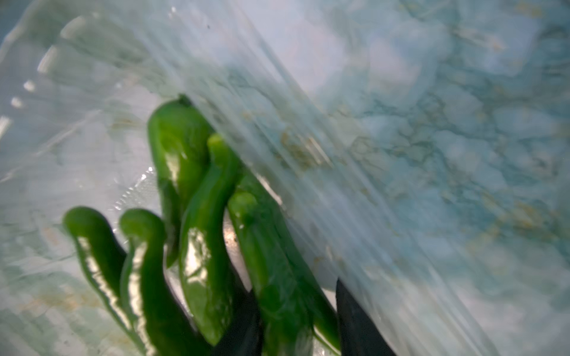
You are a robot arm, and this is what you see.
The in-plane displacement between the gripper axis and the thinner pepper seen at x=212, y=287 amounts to 0.03 meters left and 0.02 meters up.
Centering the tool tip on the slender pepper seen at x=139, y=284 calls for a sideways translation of 0.05 meters left.
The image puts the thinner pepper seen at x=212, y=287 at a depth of 0.07 meters.
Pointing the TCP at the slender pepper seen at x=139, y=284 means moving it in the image up.
